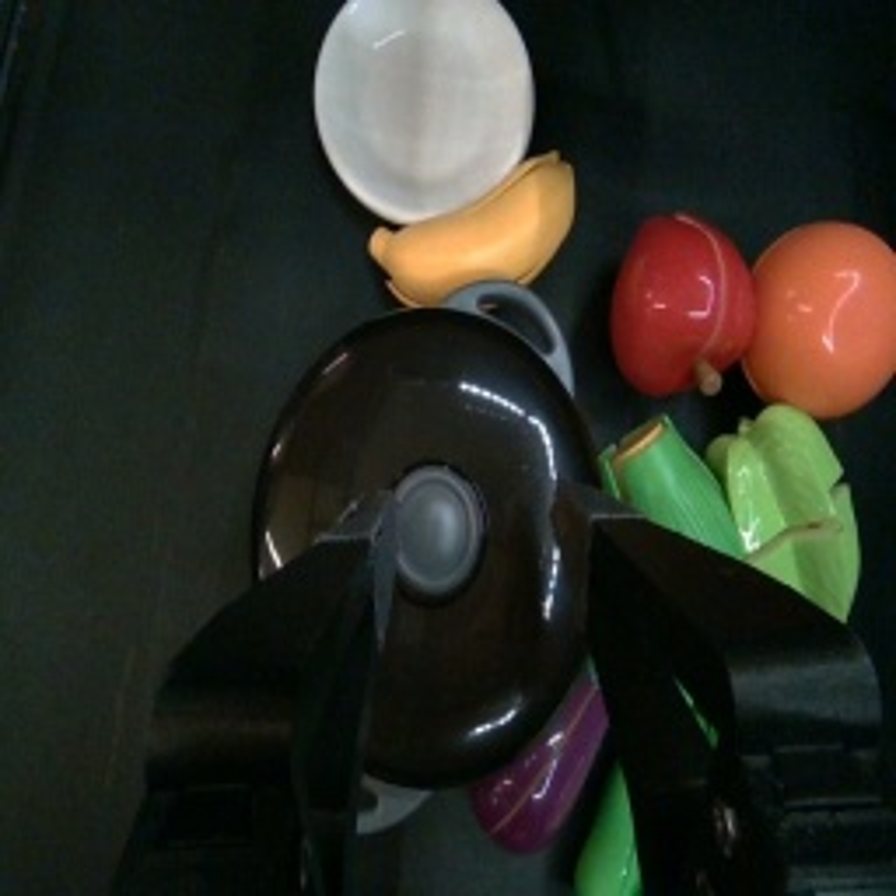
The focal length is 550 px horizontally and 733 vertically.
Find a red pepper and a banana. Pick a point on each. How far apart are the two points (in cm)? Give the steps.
Red pepper: at (680, 299), depth ≈ 20.4 cm
Banana: at (481, 232), depth ≈ 22.2 cm
Difference across the image ≈ 7.7 cm
Depth difference = 22.2 - 20.4 = 1.8 cm
Distance = sqrt(difference across the image^2 + depth difference^2) = sqrt(7.7^2 + 1.8^2) = 7.9 cm
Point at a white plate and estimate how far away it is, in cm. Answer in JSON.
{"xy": [425, 89], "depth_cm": 25.3}
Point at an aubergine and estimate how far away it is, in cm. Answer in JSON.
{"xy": [544, 778], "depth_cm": 18.6}
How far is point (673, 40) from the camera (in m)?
0.269
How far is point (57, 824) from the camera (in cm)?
20.9
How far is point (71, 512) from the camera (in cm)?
22.5
